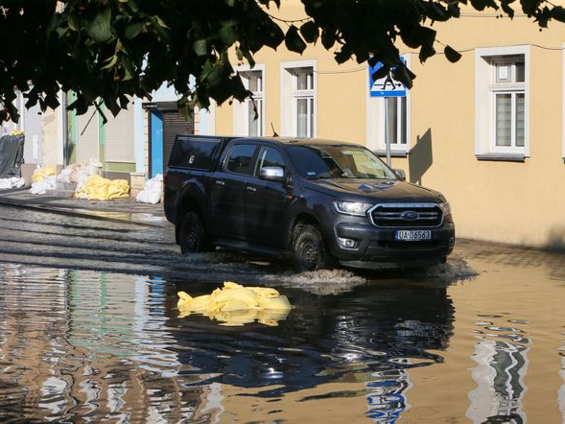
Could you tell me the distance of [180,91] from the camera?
8630mm

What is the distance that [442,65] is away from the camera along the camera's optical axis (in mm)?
23044

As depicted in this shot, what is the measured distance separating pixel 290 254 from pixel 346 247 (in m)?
1.05

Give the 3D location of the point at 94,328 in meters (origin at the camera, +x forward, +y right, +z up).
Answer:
(11.77, -1.65, -1.02)

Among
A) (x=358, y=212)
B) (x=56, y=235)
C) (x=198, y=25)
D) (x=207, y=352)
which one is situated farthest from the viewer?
(x=56, y=235)

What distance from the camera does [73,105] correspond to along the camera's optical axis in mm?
8509

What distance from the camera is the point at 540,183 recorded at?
20.9 metres

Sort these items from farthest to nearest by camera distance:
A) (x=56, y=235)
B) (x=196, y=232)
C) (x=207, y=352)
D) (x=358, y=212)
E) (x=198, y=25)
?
(x=56, y=235)
(x=196, y=232)
(x=358, y=212)
(x=207, y=352)
(x=198, y=25)

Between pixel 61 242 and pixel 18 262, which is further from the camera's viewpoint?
pixel 61 242

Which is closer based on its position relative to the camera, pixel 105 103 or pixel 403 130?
pixel 105 103

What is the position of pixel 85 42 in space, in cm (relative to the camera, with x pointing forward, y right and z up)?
(741, -109, 94)

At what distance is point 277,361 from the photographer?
10.1m

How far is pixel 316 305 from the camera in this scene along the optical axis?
13600 millimetres

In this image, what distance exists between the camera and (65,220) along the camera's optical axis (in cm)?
2745

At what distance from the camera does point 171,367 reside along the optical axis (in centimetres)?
972

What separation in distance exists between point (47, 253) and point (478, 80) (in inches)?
301

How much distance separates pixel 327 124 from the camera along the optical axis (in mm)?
26338

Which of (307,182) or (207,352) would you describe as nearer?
(207,352)

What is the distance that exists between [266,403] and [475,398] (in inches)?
52.7

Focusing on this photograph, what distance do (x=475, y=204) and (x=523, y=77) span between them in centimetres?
226

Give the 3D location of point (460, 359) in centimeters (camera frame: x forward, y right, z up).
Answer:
(1017, 135, -112)

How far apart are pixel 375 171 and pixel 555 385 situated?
8.43 metres

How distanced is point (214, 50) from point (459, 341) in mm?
4149
